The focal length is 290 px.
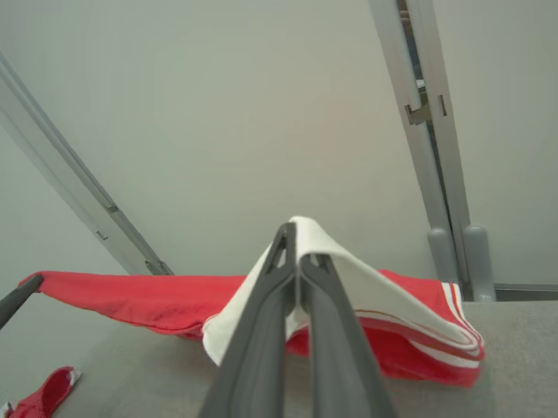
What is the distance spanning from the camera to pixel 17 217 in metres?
0.760

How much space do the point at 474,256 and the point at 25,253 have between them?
1077mm

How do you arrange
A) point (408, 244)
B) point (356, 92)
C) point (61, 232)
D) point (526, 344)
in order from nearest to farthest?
point (526, 344) < point (356, 92) < point (408, 244) < point (61, 232)

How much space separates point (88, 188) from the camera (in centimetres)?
93.6

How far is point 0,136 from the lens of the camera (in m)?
0.748

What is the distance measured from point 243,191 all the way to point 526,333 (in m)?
0.605

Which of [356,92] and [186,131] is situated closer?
[356,92]

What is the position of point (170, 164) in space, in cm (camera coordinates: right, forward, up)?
(-29.4, 79.1, 12.1)

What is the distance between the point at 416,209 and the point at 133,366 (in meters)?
0.574

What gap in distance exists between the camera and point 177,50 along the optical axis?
60.1 centimetres

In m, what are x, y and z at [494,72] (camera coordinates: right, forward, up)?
(0.320, 0.408, 0.204)

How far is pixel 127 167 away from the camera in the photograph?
2.846ft

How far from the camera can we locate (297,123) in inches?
23.03

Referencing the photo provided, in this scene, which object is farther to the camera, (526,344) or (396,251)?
(396,251)

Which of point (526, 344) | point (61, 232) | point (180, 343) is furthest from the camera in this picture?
point (61, 232)

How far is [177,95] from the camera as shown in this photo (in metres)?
0.663

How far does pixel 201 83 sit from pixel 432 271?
663mm

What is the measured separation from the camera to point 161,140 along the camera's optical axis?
75.7 centimetres

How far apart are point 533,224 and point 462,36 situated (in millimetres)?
351

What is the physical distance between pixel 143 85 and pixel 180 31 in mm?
175

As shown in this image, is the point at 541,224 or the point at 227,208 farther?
the point at 227,208

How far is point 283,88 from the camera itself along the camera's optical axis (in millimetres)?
558

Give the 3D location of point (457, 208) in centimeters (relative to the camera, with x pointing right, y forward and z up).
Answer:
(34.2, 54.0, 0.2)
